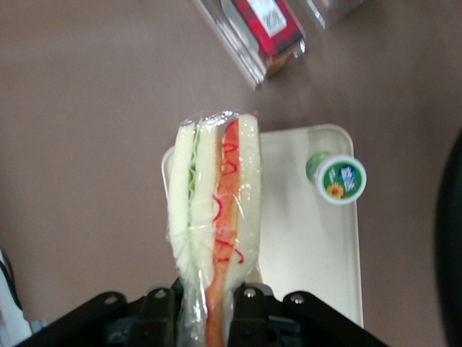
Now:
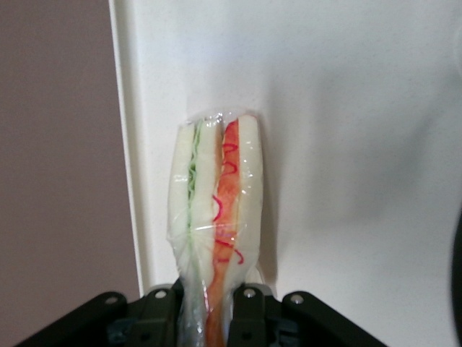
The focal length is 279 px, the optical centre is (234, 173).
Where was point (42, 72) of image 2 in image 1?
[130, 206]
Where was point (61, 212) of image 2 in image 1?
[139, 272]
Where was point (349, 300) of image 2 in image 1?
[292, 289]
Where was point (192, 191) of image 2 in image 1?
moved
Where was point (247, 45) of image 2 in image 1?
hidden
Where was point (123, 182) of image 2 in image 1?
[171, 251]
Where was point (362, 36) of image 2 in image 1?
[264, 175]
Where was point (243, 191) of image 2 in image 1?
moved
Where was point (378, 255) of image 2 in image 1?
[298, 263]
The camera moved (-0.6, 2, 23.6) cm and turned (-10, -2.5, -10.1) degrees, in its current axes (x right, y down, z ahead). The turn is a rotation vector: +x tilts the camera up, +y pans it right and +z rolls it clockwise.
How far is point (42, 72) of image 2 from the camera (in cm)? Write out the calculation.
In image 1: (130, 206)
Lens distortion: small
With the camera's turn undone = (130, 206) rotated by (10, 2.5, 10.1) degrees = (144, 140)
Parallax in x = 144 - 42 = 102 px
Pixels from centre = 144 - 234 = -90 px
Depth = (focal length × move right - pixels from centre × move ahead) / parallax = (279 × (-0.6) - (-90) × 23.6) / 102 = (-167.4 - (-2124)) / 102 = 1956.6 / 102 = 19.2 cm
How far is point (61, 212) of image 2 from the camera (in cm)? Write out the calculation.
In image 1: (139, 272)
Lens distortion: small
With the camera's turn undone = (139, 272) rotated by (10, 2.5, 10.1) degrees = (145, 203)
Parallax in x = 145 - 61 = 84 px
Pixels from centre = 145 - 234 = -89 px
Depth = (focal length × move right - pixels from centre × move ahead) / parallax = (279 × (-0.6) - (-89) × 23.6) / 84 = (-167.4 - (-2100.4)) / 84 = 1933 / 84 = 23.0 cm
